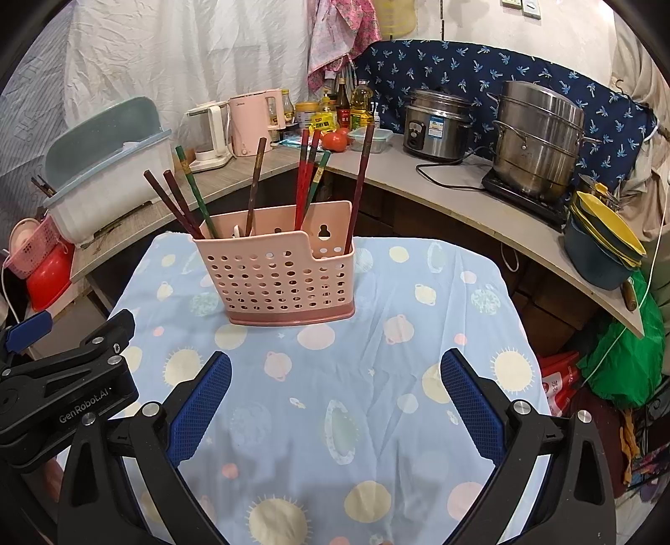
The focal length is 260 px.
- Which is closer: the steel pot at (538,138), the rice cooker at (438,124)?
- The steel pot.
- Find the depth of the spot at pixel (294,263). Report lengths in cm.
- ~28.6 cm.
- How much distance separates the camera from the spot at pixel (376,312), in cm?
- ~36.4 cm.
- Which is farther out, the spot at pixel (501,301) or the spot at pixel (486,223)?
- The spot at pixel (486,223).
